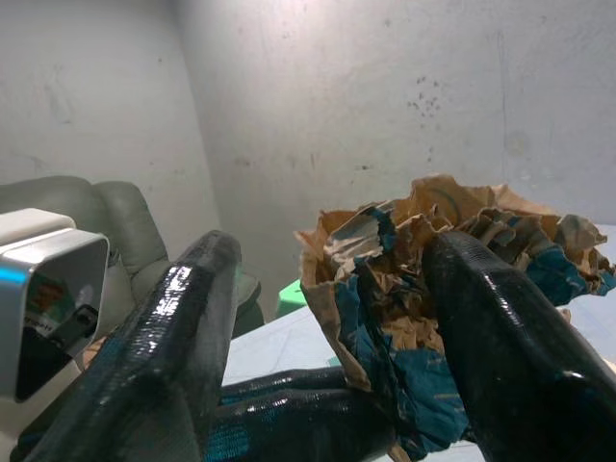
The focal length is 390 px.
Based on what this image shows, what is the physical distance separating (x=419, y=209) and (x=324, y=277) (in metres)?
0.035

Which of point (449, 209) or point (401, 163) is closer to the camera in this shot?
point (449, 209)

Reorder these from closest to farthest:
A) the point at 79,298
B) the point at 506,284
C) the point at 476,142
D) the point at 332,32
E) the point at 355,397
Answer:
the point at 506,284 < the point at 355,397 < the point at 79,298 < the point at 476,142 < the point at 332,32

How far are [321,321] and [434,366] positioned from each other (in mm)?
31

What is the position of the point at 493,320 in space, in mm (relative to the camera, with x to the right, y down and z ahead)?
(33, 16, 68)

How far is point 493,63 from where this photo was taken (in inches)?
30.16

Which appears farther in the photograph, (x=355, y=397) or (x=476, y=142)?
(x=476, y=142)

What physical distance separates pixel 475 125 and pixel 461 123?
0.101 ft

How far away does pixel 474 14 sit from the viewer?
0.759 metres

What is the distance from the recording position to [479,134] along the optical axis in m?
0.813

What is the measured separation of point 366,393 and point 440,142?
0.858 meters

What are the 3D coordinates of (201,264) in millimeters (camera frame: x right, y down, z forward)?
(-20, 7, 75)

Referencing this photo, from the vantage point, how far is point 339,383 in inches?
4.17

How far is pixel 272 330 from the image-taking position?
1.570 feet

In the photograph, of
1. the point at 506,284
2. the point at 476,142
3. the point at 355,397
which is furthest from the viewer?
the point at 476,142

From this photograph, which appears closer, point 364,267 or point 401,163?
point 364,267

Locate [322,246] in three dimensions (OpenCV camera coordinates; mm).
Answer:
(5, 5, 111)

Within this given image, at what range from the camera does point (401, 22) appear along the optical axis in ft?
2.798

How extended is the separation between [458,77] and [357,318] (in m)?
0.851

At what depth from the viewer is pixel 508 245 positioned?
113mm

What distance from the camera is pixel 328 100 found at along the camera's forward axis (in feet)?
3.514

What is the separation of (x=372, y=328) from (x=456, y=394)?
0.082 ft

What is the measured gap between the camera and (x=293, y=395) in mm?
97
